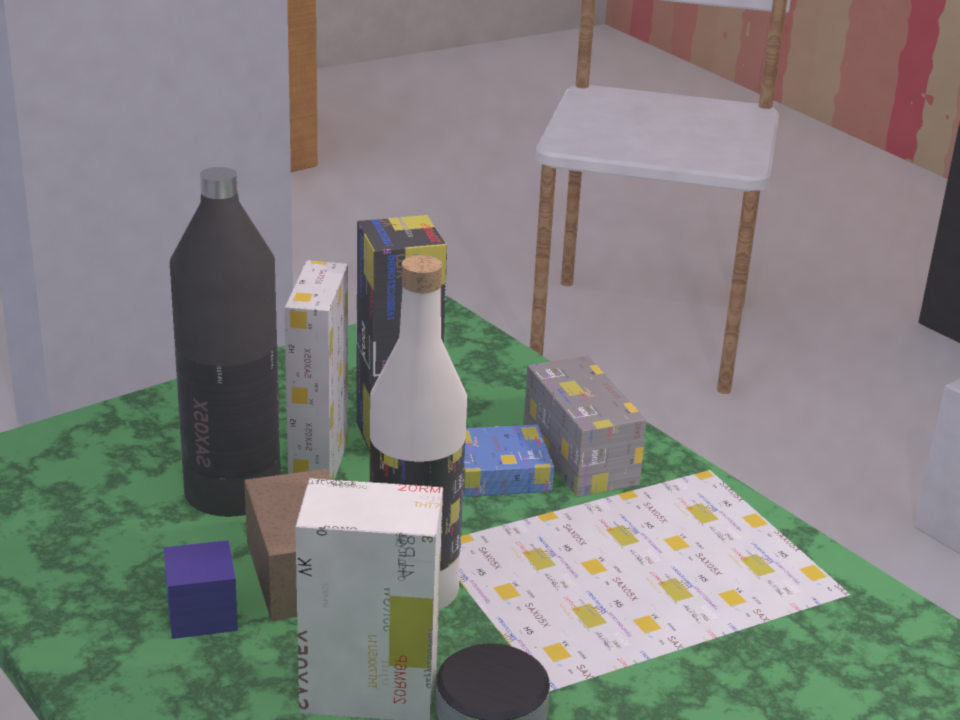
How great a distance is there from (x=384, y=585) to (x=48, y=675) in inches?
11.42

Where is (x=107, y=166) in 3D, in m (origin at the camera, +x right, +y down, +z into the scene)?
(-0.615, -0.320, 2.515)

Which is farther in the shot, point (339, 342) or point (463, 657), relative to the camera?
point (339, 342)

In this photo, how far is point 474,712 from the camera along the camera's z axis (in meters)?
1.10

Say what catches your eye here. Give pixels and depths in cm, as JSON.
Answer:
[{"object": "box", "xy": [317, 368], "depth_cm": 133.5}]

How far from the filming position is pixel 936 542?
2.59 m

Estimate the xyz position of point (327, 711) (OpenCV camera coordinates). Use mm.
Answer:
(-114, 263, 1141)

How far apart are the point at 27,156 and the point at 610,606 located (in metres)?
1.51

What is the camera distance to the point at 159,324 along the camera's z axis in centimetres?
271.0

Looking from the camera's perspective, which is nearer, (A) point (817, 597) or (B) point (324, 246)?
(A) point (817, 597)

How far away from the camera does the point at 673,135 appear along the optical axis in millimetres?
2949

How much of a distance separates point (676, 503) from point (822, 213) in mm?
2548

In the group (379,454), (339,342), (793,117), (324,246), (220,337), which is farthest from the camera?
(793,117)

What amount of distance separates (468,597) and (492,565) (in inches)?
1.95

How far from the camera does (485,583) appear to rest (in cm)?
129.2

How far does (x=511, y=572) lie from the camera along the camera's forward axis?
1.31 m

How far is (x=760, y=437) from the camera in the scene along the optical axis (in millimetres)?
2866

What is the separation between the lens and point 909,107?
410.6cm
